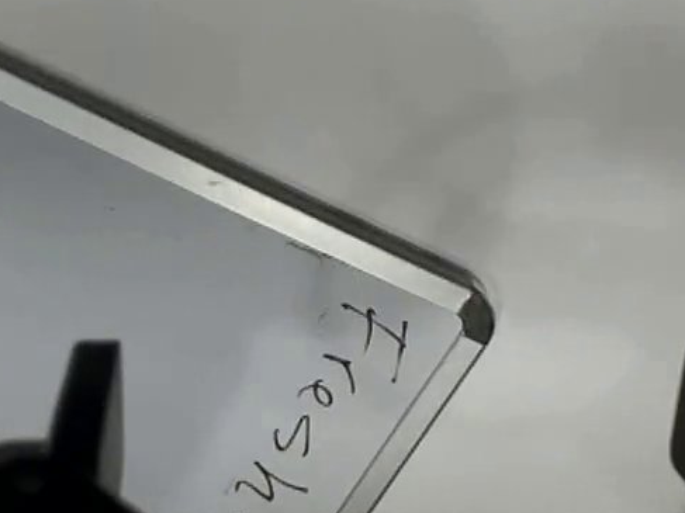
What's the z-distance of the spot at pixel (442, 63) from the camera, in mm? About 389 mm from the camera.
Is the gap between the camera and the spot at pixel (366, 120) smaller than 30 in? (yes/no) yes
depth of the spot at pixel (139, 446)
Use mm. Approximately 436 mm.
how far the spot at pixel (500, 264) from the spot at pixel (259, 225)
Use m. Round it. That's roughly 0.10 m.
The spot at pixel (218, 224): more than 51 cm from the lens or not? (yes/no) no
